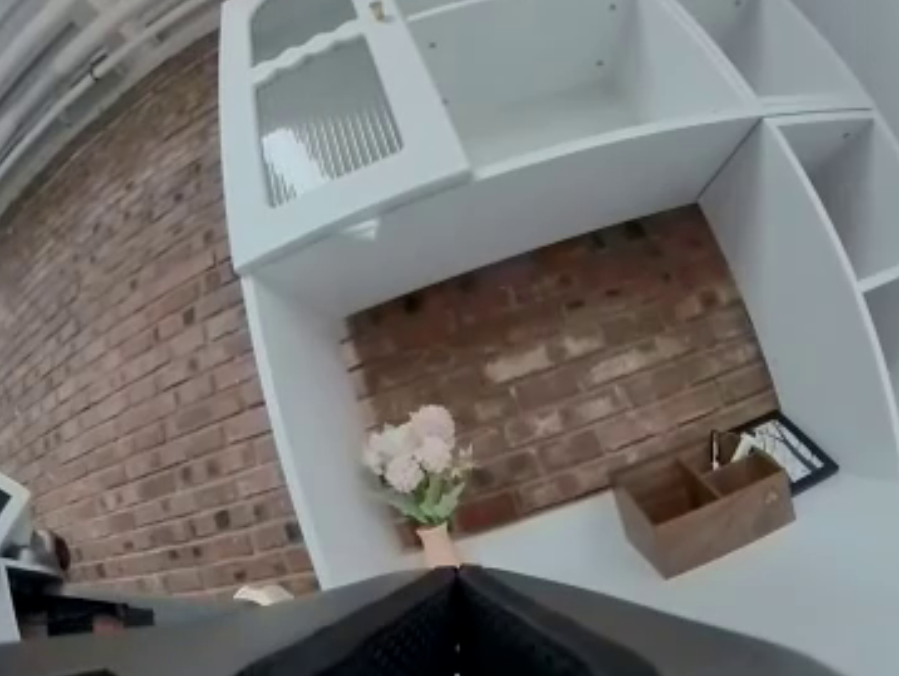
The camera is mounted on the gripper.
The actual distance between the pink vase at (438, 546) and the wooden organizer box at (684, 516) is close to 12.9 inches.
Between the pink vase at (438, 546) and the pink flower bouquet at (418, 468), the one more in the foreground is the pink flower bouquet.
